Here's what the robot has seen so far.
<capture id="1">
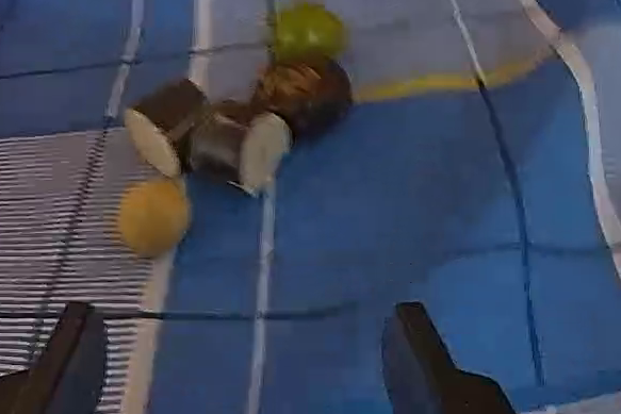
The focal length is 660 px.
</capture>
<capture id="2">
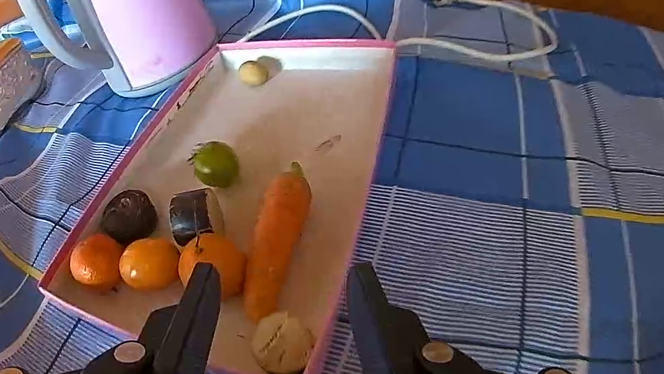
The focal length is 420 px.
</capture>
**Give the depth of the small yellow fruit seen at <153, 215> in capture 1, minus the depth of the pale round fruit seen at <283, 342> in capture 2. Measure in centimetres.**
4.9 centimeters.

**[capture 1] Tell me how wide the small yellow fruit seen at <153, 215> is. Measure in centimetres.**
2.7 centimeters.

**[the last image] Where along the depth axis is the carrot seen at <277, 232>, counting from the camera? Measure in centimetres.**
23.4 centimeters.

